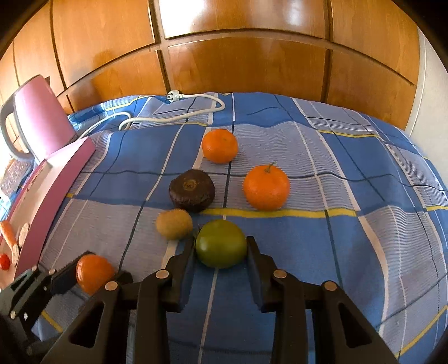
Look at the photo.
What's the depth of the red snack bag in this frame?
I can't spot any red snack bag.
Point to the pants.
The camera can't see the pants from here.
To grasp the green fruit, what opening width is needed?
0.033 m.
